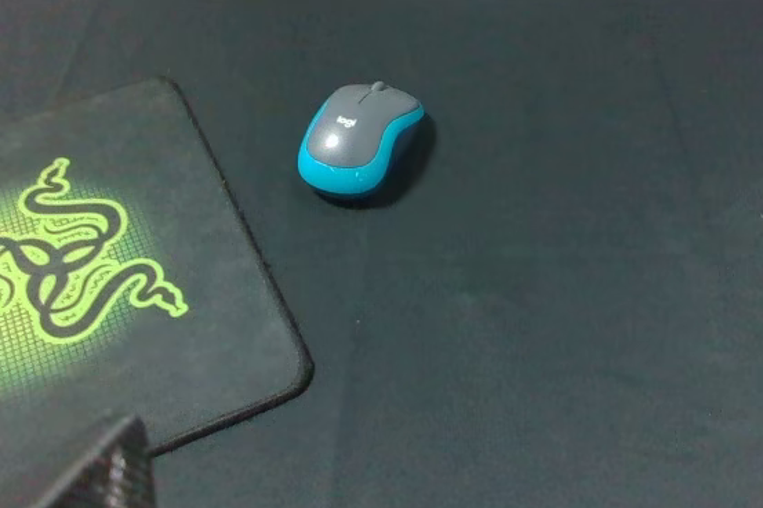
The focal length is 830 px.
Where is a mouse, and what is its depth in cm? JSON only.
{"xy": [363, 126], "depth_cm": 48.9}
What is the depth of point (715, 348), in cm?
43.1
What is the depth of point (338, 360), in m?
0.43
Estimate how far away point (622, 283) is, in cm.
46.0
